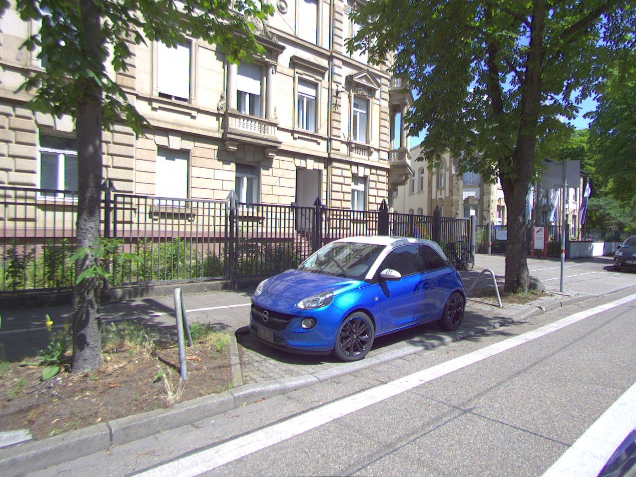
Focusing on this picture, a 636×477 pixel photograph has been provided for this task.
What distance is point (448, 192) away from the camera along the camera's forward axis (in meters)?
30.3

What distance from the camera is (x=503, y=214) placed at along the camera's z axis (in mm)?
30242

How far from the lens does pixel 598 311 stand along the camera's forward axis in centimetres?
787

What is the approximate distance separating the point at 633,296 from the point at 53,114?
41.1 feet

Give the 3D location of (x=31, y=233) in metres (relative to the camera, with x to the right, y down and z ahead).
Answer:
(-8.05, -0.13, 11.37)

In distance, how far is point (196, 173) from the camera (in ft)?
47.8

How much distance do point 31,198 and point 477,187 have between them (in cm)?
2665

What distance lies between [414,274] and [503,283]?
18.9ft

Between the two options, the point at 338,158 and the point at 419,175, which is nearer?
the point at 338,158

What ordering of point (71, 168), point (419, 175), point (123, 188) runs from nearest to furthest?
point (123, 188) < point (71, 168) < point (419, 175)

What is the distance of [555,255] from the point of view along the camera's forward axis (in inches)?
924

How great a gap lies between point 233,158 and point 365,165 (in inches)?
287

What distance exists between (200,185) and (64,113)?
36.8ft

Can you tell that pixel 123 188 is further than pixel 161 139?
No

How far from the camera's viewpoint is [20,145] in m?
11.3

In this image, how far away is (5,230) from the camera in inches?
261

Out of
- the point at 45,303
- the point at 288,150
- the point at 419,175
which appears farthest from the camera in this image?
the point at 419,175

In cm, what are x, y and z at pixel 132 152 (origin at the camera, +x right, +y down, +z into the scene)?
(-604, -270, 1304)

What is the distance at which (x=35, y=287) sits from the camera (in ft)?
27.6

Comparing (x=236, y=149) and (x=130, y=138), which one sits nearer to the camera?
(x=130, y=138)

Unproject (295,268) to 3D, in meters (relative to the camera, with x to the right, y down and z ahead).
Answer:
(-0.34, 0.45, 6.03)

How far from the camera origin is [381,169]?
2066 centimetres

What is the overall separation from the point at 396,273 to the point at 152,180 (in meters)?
11.0
